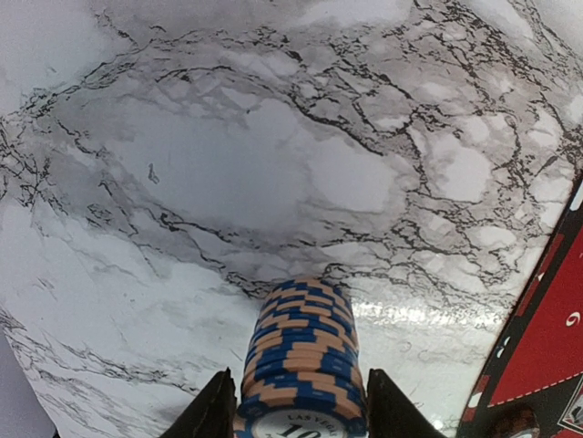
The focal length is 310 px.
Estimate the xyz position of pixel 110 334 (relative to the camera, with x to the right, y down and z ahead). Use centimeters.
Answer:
(-10.5, 6.1, 14.4)

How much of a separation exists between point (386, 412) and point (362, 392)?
12mm

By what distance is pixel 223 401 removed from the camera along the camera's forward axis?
7.9 centimetres

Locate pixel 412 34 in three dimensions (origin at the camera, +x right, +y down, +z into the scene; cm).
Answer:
(4.0, -6.7, 8.9)

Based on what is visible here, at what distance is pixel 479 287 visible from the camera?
0.12 metres

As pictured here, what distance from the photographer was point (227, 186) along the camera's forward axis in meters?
0.11

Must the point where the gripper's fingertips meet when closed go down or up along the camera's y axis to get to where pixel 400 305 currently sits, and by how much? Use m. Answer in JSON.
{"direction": "up", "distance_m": 0.019}

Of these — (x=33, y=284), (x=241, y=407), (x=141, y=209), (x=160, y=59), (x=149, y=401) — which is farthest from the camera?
(x=149, y=401)

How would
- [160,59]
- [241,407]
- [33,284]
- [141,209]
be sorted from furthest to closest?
[33,284], [141,209], [160,59], [241,407]

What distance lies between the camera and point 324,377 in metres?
0.08

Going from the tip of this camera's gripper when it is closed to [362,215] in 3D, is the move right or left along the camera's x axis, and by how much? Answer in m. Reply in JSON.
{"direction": "right", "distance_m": 0.023}

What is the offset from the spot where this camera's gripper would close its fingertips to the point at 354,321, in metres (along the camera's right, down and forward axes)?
(0.022, -0.015, 0.024)

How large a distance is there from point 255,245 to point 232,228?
11 millimetres

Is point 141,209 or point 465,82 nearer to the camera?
point 465,82

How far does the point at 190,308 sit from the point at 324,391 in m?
0.08

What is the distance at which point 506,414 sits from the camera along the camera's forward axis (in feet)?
0.49

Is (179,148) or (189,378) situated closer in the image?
(179,148)

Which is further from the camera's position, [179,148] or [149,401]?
[149,401]

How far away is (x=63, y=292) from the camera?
138 millimetres

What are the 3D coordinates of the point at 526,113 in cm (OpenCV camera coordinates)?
(9.2, -4.4, 9.4)

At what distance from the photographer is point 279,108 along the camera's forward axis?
101 millimetres

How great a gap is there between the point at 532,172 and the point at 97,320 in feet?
0.74

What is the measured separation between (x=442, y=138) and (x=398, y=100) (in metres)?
0.02

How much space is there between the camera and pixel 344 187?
0.11 metres

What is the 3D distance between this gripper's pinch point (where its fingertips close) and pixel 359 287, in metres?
0.05

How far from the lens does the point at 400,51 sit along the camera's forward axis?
0.09 metres

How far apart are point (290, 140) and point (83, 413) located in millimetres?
275
